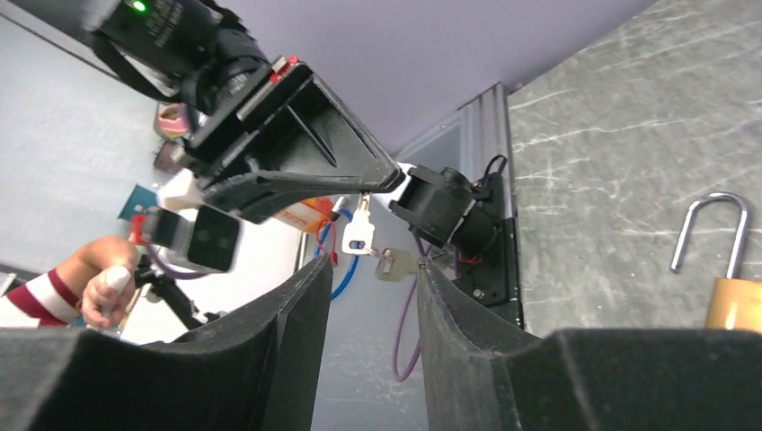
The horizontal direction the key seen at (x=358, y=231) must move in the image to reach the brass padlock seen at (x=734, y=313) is right.
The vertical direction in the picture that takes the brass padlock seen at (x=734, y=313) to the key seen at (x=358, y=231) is up.
